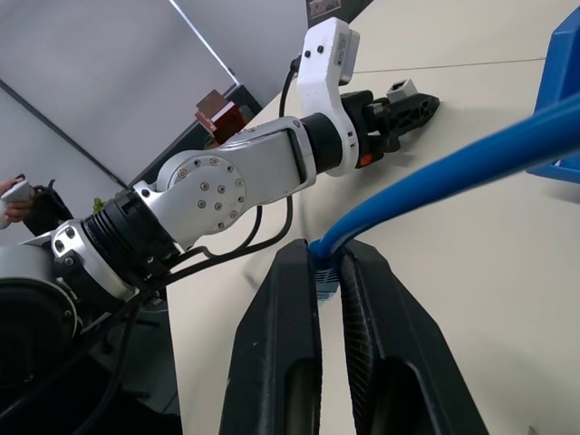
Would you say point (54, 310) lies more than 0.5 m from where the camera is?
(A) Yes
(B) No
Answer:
(B) No
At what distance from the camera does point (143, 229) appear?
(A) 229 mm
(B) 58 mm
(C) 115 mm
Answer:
(A) 229 mm
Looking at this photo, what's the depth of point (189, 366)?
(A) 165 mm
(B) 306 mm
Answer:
(B) 306 mm
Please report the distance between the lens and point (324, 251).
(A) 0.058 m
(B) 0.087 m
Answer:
(B) 0.087 m
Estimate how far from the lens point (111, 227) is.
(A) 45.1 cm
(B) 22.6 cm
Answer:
(B) 22.6 cm
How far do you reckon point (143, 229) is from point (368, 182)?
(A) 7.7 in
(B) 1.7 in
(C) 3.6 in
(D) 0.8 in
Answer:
(A) 7.7 in
